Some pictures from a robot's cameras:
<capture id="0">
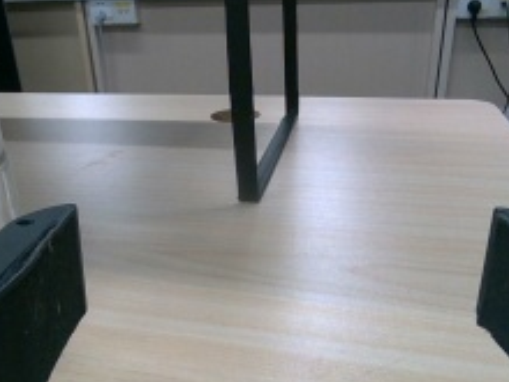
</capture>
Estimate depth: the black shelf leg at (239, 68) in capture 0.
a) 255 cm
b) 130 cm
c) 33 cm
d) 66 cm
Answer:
c) 33 cm
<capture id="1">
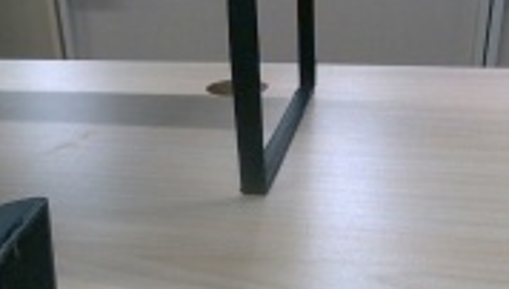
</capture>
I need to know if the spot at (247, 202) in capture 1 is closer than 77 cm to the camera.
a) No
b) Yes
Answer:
b) Yes
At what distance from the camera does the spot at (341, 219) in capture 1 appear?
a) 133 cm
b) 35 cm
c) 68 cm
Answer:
b) 35 cm
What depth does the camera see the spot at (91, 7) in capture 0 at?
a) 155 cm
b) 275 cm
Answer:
a) 155 cm
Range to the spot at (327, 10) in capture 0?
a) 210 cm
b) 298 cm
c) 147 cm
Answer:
c) 147 cm
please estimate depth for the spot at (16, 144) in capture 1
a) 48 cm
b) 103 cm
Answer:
a) 48 cm
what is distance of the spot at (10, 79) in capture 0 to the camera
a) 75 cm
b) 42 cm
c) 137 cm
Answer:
c) 137 cm
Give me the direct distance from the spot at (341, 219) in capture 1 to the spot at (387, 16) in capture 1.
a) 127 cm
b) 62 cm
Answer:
a) 127 cm
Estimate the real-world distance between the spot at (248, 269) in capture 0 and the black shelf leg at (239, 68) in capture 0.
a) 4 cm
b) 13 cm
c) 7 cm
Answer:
b) 13 cm
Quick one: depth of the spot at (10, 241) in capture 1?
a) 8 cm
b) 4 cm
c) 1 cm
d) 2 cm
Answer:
a) 8 cm
